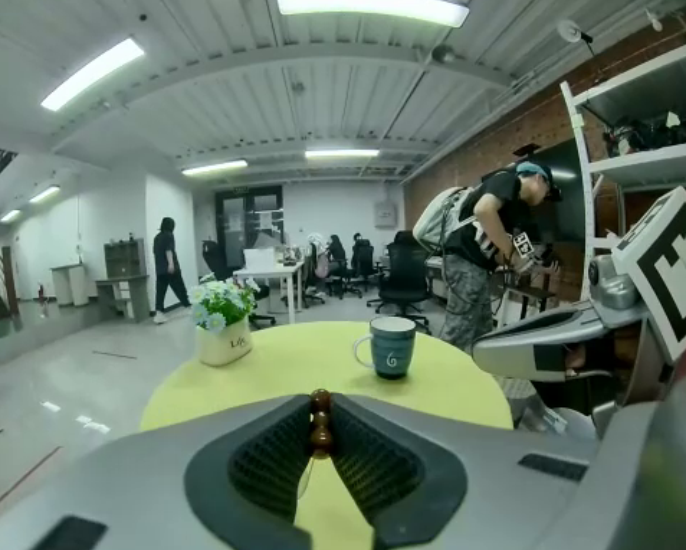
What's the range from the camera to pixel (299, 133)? The depth is 134.3 in.
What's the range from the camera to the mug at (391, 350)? The depth is 13.4 in.
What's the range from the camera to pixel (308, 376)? The depth is 14.5 in.
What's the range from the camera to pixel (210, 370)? The depth is 14.4 in.
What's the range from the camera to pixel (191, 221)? The depth is 159.2 in.
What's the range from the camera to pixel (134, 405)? The depth is 39.9 in.
